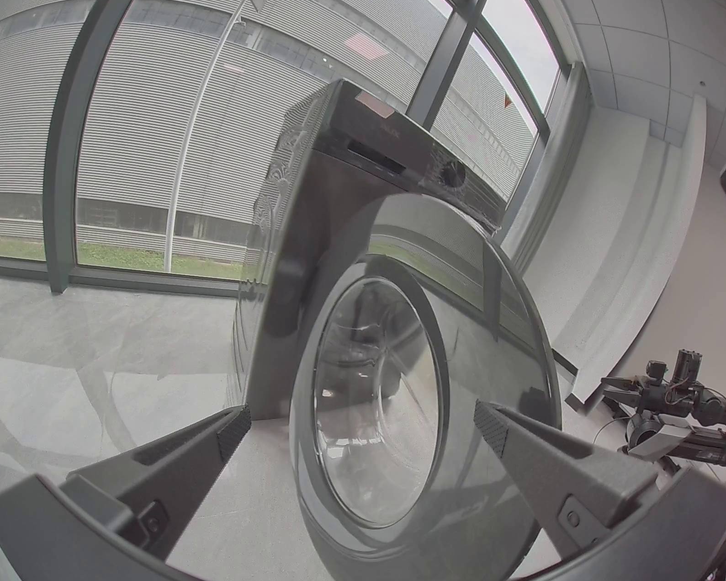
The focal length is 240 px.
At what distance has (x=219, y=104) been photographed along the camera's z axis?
2.236 feet

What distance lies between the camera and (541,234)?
2130mm

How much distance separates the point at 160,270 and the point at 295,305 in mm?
923

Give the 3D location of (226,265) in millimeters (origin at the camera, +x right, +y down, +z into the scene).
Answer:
(-666, -122, 1054)

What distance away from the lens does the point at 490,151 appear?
1.471 m

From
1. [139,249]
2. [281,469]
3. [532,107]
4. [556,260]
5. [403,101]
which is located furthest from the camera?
[556,260]

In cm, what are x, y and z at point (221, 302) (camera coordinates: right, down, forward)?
(-66.7, 6.0, 101.4)

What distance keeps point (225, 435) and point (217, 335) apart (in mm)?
928

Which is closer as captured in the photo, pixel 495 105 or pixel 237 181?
pixel 237 181

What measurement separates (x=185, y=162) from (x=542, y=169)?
260.0cm

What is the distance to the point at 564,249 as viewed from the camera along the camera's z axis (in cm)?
209.2

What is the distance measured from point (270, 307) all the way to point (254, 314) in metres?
0.084

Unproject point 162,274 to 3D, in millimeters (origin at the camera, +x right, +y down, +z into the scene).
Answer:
(-929, -75, 894)

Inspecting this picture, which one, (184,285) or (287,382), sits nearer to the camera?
(287,382)

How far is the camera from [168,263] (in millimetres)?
895

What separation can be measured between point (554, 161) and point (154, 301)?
9.832 ft

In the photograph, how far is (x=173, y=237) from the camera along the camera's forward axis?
85.6 centimetres

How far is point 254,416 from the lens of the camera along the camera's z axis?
23.10 inches

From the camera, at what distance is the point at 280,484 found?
0.480 m

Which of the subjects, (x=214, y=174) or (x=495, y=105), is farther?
(x=495, y=105)

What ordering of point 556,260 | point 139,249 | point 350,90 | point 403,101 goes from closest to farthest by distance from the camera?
1. point 350,90
2. point 139,249
3. point 403,101
4. point 556,260

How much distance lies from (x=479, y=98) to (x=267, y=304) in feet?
5.707

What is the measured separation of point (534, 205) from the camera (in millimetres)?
1766
